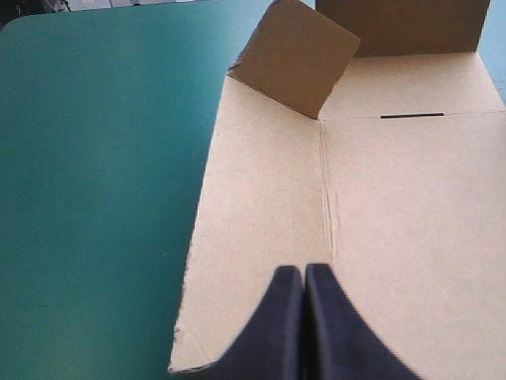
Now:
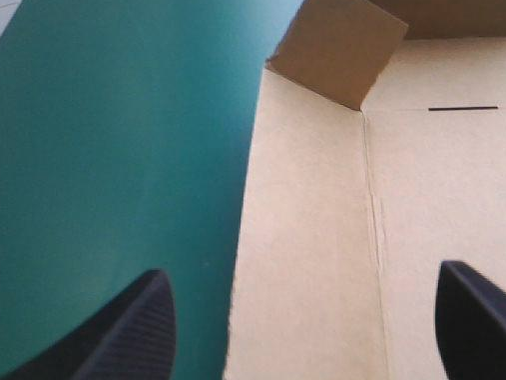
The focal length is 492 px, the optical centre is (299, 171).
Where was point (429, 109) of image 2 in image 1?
[381, 117]
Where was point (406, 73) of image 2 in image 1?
[360, 88]
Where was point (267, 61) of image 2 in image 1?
[230, 69]
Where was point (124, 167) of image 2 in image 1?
[88, 172]
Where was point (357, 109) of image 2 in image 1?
[315, 118]
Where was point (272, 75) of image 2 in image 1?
[234, 82]
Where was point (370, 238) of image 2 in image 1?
[325, 225]
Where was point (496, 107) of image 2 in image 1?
[442, 114]
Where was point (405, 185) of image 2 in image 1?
[358, 180]
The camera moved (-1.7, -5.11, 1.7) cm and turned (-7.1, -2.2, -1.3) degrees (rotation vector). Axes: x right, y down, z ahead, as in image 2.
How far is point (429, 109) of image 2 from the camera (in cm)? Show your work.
Same point in image 1: (381, 117)
Lens distortion: small
Without the rotation = (381, 117) rotated by (7.1, 2.2, 1.3) degrees = (405, 56)
Disparity in y = 56 - 109 = -53 px
Pixels from centre = 56 - 171 = -115 px
Depth = (focal length * move down - pixels from centre * move ahead) / disparity = (492 * (-5.11) - (-115) * 1.7) / (-53) = (-2514.12 - (-195.5)) / (-53) = -2318.62 / (-53) = 43.7 cm
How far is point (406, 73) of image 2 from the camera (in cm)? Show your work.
Same point in image 1: (360, 88)
Lens distortion: small
Without the rotation = (360, 88) rotated by (7.1, 2.2, 1.3) degrees = (384, 25)
Disparity in y = 25 - 73 = -48 px
Pixels from centre = 25 - 171 = -146 px
Depth = (focal length * move down - pixels from centre * move ahead) / disparity = (492 * (-5.11) - (-146) * 1.7) / (-48) = (-2514.12 - (-248.2)) / (-48) = -2265.92 / (-48) = 47.2 cm
